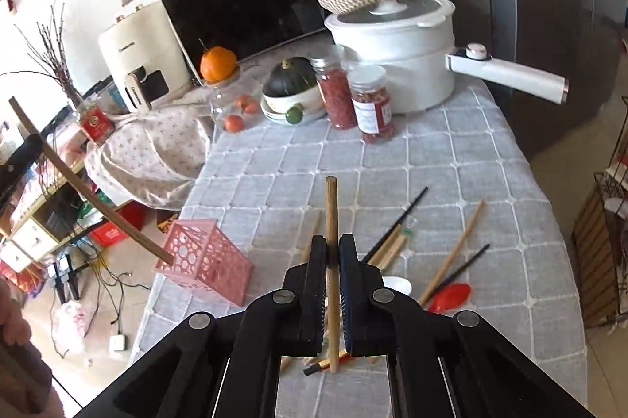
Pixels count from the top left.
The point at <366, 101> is 8.1 cm above the tabletop.
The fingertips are 18.1 cm off the tabletop.
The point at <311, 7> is 18.3 cm above the tabletop.
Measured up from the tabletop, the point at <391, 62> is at 11.4 cm.
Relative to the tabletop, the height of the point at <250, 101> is 3.8 cm.
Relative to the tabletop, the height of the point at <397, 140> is 0.0 cm.
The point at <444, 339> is 21.0 cm above the tabletop.
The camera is 29.5 cm above the tabletop.
